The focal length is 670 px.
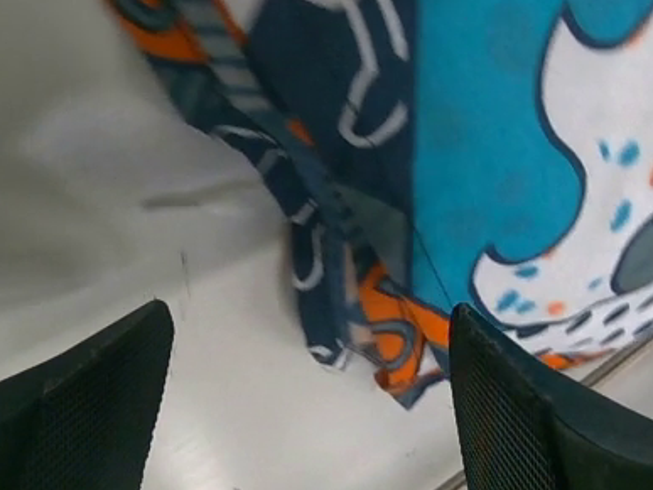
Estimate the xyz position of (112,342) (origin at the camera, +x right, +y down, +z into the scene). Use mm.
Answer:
(-37, 17, 115)

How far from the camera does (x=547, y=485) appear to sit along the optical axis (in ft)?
0.257

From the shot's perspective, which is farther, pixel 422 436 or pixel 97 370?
pixel 422 436

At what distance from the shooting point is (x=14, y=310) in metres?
0.147

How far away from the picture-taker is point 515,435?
92 millimetres

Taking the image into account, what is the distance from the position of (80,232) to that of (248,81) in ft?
0.167

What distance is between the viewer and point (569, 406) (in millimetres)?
88

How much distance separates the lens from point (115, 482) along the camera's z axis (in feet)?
0.370

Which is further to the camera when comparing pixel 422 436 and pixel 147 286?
pixel 422 436

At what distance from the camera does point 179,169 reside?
0.149m

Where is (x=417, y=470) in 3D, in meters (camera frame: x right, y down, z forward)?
(0.052, 0.128, 0.378)

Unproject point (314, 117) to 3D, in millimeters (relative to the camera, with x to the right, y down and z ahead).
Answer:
(-2, -26, 134)

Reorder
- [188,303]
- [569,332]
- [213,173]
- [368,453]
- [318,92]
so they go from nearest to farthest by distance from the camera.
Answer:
1. [318,92]
2. [213,173]
3. [188,303]
4. [569,332]
5. [368,453]

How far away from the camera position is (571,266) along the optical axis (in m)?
0.188

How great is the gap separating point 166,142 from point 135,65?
0.020 metres

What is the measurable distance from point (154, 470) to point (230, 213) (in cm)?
10.4

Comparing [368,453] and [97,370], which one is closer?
[97,370]

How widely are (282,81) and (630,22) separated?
3.08 inches

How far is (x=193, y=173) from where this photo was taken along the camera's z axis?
15.2 centimetres

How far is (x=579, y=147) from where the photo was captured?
0.161 m

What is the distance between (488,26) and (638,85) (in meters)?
0.050

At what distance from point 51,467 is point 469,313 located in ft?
0.275

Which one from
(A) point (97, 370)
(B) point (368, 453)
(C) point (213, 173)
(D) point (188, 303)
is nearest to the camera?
(A) point (97, 370)
